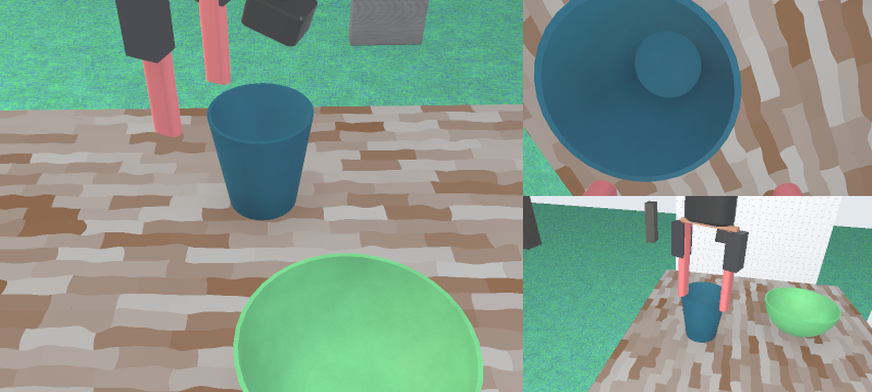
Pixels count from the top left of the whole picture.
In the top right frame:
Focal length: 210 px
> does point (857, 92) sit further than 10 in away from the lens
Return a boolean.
false
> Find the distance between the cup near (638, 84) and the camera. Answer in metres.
0.180 m
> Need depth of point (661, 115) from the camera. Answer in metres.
0.160 m
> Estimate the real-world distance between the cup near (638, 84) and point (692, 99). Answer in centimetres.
5.0 cm
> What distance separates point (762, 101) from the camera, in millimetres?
194 mm
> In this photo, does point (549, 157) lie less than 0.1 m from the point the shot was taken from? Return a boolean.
false
